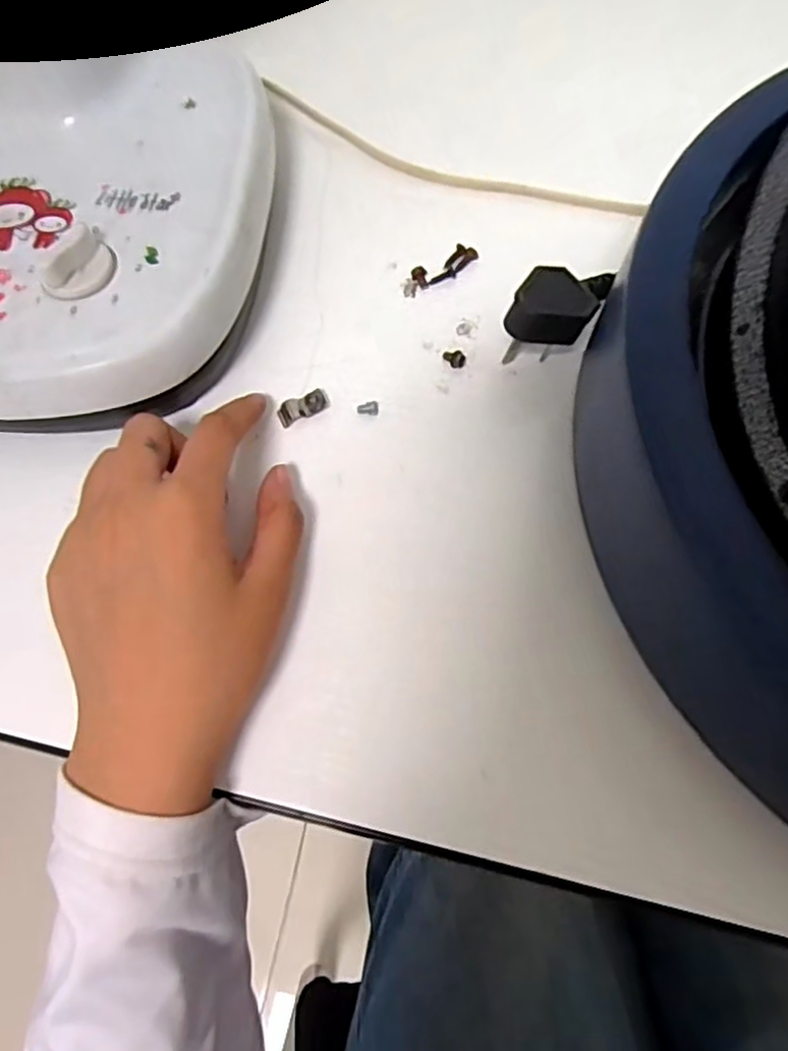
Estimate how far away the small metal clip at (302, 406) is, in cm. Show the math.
Endpoints: (277, 418), (328, 396)
Actual size: about 2.4 cm
Size in pixels = sqrt((328 - 277)^2 + (418 - 396)^2) = 56 px
Focal length: about 650 px
Depth = focal length * actual size / size in pixels = 650 * 2.4 / 56 = 27.9 cm
